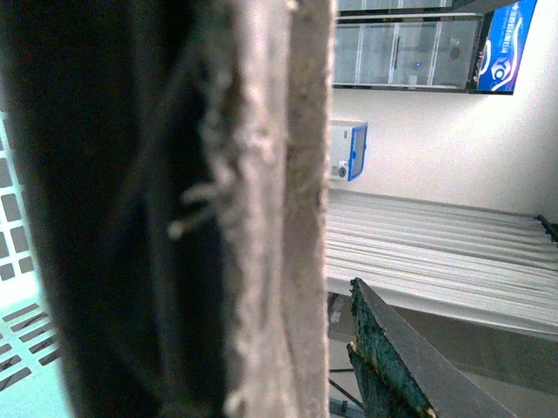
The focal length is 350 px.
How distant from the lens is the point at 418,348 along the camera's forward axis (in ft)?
0.236

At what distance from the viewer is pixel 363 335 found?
0.292 feet

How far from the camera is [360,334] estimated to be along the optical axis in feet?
0.298

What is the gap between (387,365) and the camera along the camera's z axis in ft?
0.255

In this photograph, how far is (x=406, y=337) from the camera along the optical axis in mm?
75
